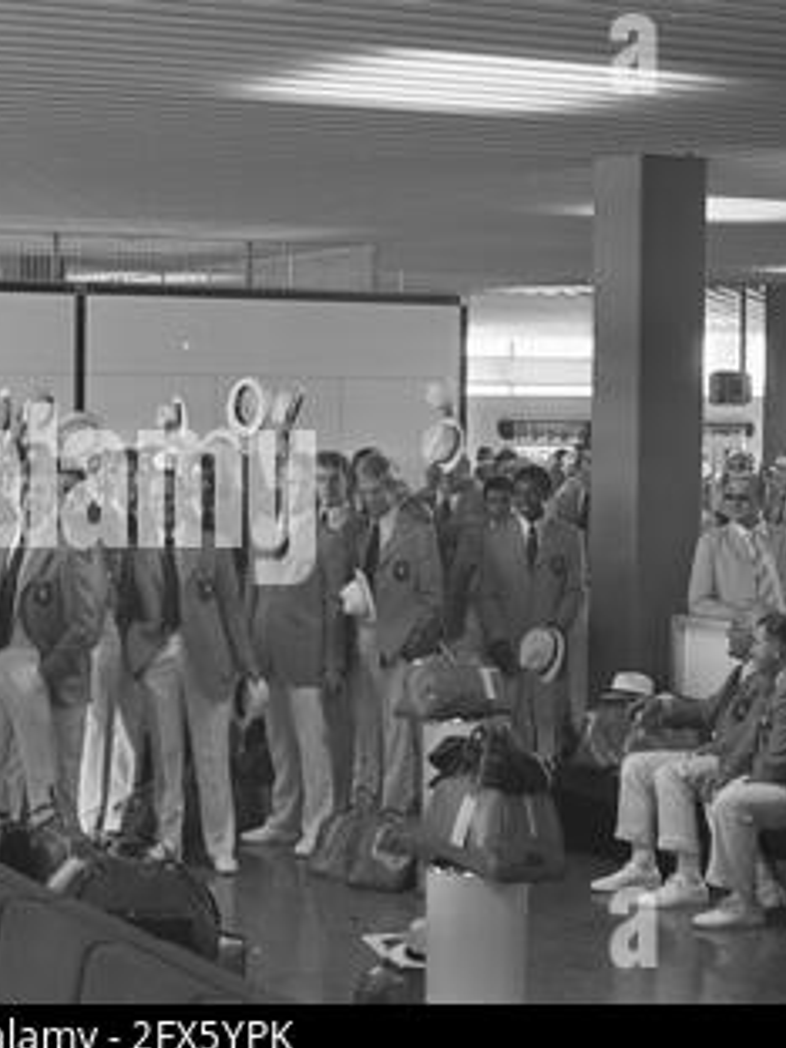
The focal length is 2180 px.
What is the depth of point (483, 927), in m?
4.531
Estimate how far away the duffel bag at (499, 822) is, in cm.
484.0
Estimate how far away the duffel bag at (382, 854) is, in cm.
899.2
